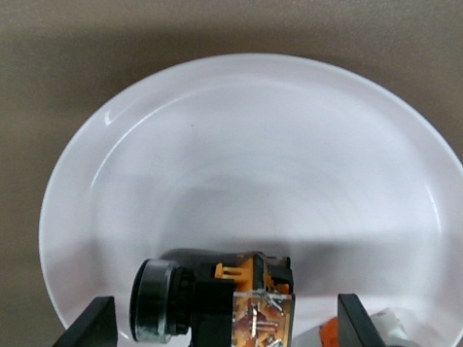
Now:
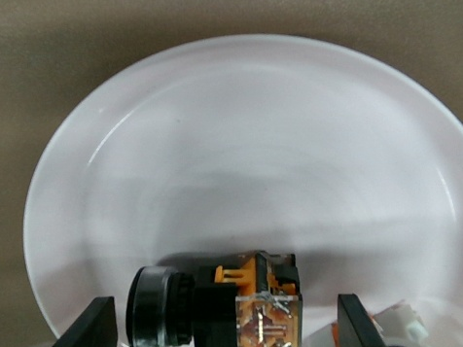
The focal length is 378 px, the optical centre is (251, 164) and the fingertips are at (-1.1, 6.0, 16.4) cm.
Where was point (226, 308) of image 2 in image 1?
[224, 302]
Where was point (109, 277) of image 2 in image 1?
[115, 267]
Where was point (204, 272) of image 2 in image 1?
[205, 268]
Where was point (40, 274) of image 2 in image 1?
[52, 262]
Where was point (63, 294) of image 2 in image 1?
[72, 283]
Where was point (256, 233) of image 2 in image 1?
[256, 235]
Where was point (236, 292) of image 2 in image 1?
[234, 288]
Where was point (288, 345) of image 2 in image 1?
[278, 341]
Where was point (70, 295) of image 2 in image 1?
[78, 284]
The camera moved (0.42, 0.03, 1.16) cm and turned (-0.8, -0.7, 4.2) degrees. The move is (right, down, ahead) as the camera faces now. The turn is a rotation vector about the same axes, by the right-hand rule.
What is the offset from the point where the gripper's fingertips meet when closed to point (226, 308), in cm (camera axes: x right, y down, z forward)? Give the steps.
Match in image 1: (224, 302)
Lens distortion: small
With the camera's turn undone = (224, 302) rotated by (0.8, 0.7, -4.2) degrees = (239, 297)
Disparity in x = 239 - 226 = 13 px
Pixels from centre = 239 - 251 = -12 px
Depth = (focal length · move right - pixels from centre · move ahead) / disparity = (378 · 0.42 - (-12) · 1.16) / 13 = (158.76 - (-13.92)) / 13 = 172.68 / 13 = 13.3 cm
Right of the camera = (x - centre x) · depth / focal length = (226 - 251) · 13.3 / 378 = -0.9 cm
Down from the camera = (y - centre y) · depth / focal length = (308 - 164) · 13.3 / 378 = 5.1 cm
From the fingertips = (right, down, depth) - fingertips = (-0.9, 5.1, 13.3) - (-1.1, 6.0, 16.4) = (0.2, -0.9, -3.1) cm
Would closing now pinch that exact spot? maybe
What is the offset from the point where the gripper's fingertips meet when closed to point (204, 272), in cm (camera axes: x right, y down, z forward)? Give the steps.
Match in image 1: (205, 268)
Lens distortion: small
With the camera's turn undone = (205, 268) rotated by (0.8, 0.7, -4.2) degrees = (217, 265)
Disparity in x = 217 - 204 = 13 px
Pixels from centre = 217 - 251 = -34 px
Depth = (focal length · move right - pixels from centre · move ahead) / disparity = (378 · 0.42 - (-34) · 1.16) / 13 = (158.76 - (-39.44)) / 13 = 198.2 / 13 = 15.2 cm
Right of the camera = (x - centre x) · depth / focal length = (204 - 251) · 15.2 / 378 = -1.9 cm
Down from the camera = (y - centre y) · depth / focal length = (272 - 164) · 15.2 / 378 = 4.3 cm
From the fingertips = (right, down, depth) - fingertips = (-1.9, 4.3, 15.2) - (-1.1, 6.0, 16.4) = (-0.8, -1.7, -1.2) cm
Would closing now pinch that exact spot? maybe
